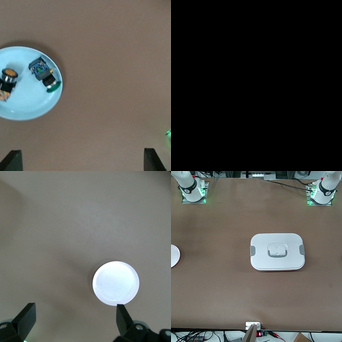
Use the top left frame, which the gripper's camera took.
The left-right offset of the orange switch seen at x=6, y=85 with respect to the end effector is 7.4 inches to the left.
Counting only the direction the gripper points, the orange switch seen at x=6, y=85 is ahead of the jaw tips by 11.2 inches.
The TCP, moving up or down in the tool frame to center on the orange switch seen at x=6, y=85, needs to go 0.6 inches up.
